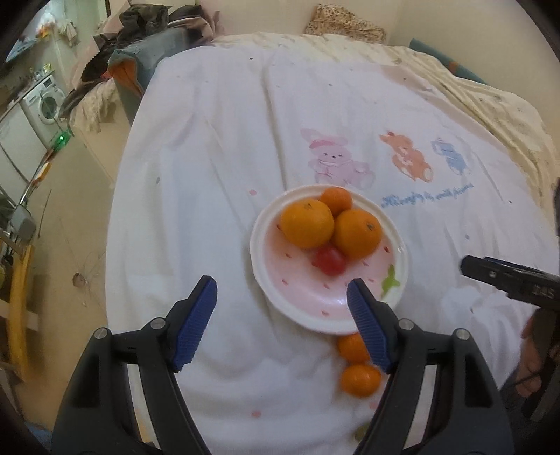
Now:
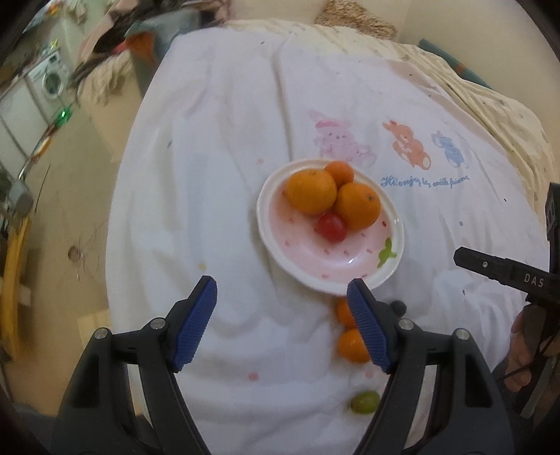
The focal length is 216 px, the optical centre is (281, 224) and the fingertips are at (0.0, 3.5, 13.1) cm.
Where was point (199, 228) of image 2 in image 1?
[192, 271]
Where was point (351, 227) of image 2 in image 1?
[350, 258]
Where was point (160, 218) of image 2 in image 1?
[153, 261]
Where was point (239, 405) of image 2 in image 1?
[243, 441]
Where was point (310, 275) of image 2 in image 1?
[310, 315]
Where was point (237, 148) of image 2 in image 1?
[228, 179]
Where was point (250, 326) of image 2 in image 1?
[250, 368]
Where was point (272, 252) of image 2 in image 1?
[268, 294]
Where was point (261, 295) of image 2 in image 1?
[259, 337]
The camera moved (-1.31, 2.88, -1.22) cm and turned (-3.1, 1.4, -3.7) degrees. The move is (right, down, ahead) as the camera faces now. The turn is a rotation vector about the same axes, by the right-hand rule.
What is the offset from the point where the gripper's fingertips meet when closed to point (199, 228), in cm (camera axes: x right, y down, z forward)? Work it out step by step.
Same point in image 1: (192, 271)
Lens distortion: too large to triangulate
Estimated depth ≈ 23.0 cm
Right of the camera ≈ -9.2 cm
Down from the camera ≈ 0.4 cm
Offset = (right, down, depth) − fingertips = (-9.2, 0.4, 23.0) − (0.0, 3.5, 13.1) = (-9.2, -3.1, 9.9) cm
Is that point where the fingertips would close? no
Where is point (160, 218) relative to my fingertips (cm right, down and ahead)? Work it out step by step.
Same point in image 1: (153, 261)
Lens distortion: too large to triangulate
Estimated depth ≈ 22.4 cm
Right of the camera ≈ -14.2 cm
Down from the camera ≈ -0.7 cm
Offset = (right, down, depth) − fingertips = (-14.2, -0.7, 22.4) − (0.0, 3.5, 13.1) = (-14.2, -4.2, 9.3) cm
Is that point where the fingertips would close? no
